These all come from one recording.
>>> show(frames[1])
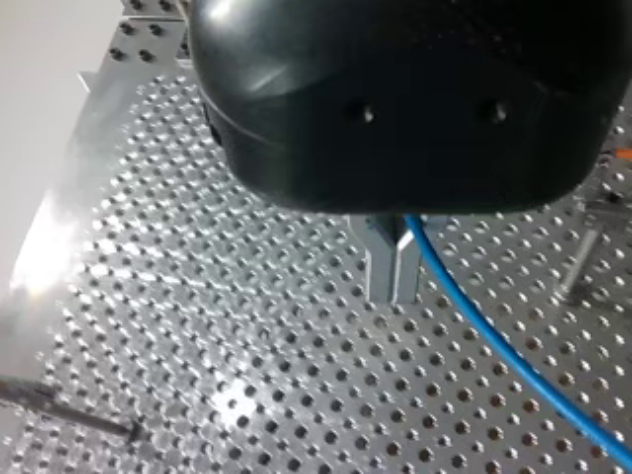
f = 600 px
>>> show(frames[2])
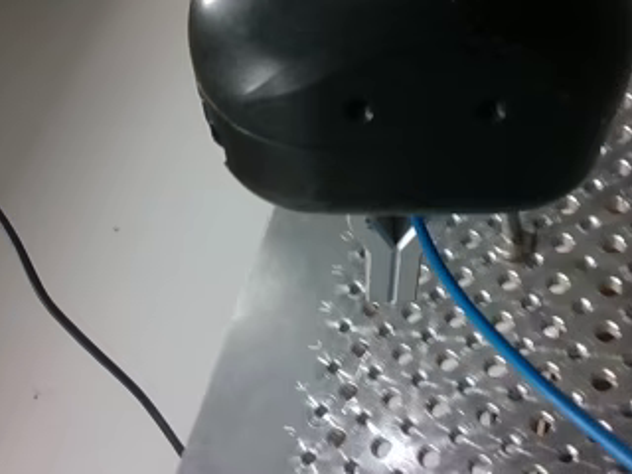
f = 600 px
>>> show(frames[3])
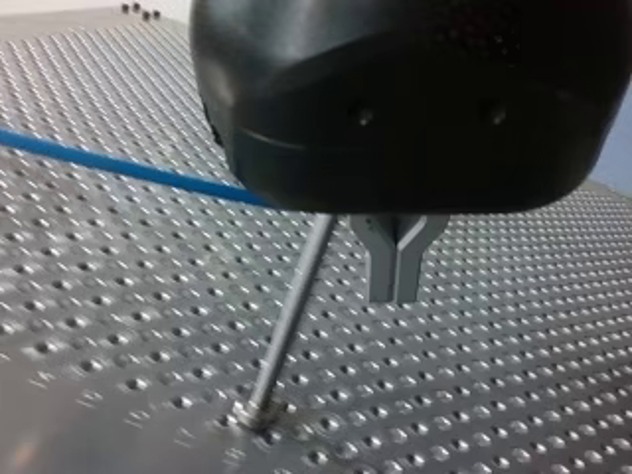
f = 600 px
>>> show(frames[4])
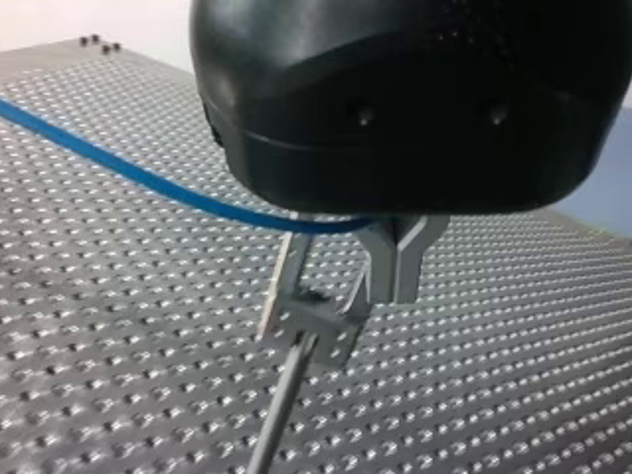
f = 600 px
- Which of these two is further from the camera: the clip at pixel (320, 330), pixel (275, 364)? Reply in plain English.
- Given the clip at pixel (320, 330) and pixel (275, 364), the farther one from the lens is pixel (275, 364).
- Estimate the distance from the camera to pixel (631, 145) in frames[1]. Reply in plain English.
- The estimated depth of pixel (631, 145) in frames[1] from the camera is 43.1 cm.
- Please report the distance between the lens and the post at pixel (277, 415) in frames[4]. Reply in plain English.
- The image puts the post at pixel (277, 415) in frames[4] at a depth of 21.3 cm.
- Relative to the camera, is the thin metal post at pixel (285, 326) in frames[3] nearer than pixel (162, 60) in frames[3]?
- yes
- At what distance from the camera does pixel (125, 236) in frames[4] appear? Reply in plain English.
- The distance between the camera and pixel (125, 236) in frames[4] comes out to 42.6 cm.
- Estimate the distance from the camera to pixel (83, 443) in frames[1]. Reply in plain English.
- Looking through the camera, pixel (83, 443) in frames[1] is about 41.1 cm away.
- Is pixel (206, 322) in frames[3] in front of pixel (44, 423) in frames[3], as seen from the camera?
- no
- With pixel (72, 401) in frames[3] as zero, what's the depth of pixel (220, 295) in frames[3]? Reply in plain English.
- The depth of pixel (220, 295) in frames[3] minus the depth of pixel (72, 401) in frames[3] comes out to 8.8 cm.
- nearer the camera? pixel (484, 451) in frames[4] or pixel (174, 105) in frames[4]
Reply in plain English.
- In the depth comparison of pixel (484, 451) in frames[4] and pixel (174, 105) in frames[4], the closer one is pixel (484, 451) in frames[4].
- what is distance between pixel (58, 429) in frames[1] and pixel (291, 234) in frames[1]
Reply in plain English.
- A string stretched from pixel (58, 429) in frames[1] to pixel (291, 234) in frames[1] would measure 21.1 cm.
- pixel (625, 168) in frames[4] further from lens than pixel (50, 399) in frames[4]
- yes
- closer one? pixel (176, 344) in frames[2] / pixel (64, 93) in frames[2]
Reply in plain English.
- In the depth comparison of pixel (176, 344) in frames[2] and pixel (64, 93) in frames[2], the closer one is pixel (176, 344) in frames[2].
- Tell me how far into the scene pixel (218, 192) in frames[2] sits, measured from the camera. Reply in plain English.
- Seen from the camera, pixel (218, 192) in frames[2] lies at a depth of 138.0 cm.
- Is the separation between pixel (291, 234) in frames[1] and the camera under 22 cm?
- no
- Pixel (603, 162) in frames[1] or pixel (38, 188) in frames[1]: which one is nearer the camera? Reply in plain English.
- Comparing how far pixel (603, 162) in frames[1] and pixel (38, 188) in frames[1] are from the camera, the nearer is pixel (603, 162) in frames[1].
